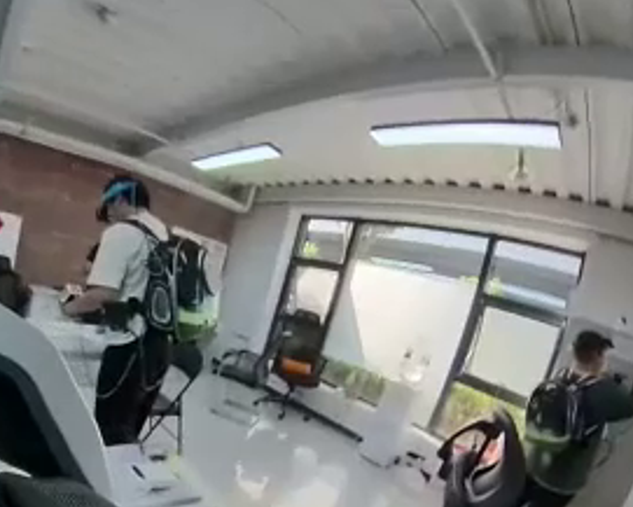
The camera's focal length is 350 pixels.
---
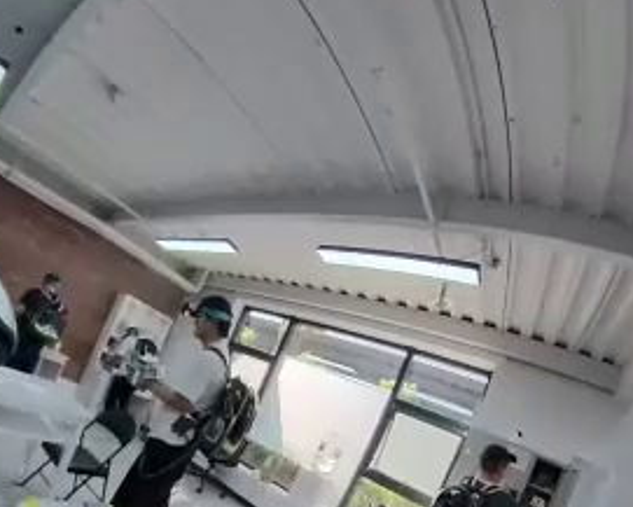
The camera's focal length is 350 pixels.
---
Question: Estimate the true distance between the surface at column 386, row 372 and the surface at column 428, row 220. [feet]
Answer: 7.8

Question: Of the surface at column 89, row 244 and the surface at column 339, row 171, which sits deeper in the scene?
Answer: surface at column 89, row 244

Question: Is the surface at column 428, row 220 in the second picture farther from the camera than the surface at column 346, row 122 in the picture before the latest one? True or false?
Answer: false

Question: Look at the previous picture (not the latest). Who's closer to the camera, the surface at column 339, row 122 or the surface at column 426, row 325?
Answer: surface at column 339, row 122

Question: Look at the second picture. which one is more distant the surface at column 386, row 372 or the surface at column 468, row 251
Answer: surface at column 386, row 372

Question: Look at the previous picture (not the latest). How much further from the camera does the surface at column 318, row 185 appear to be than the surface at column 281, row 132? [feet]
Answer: 4.4

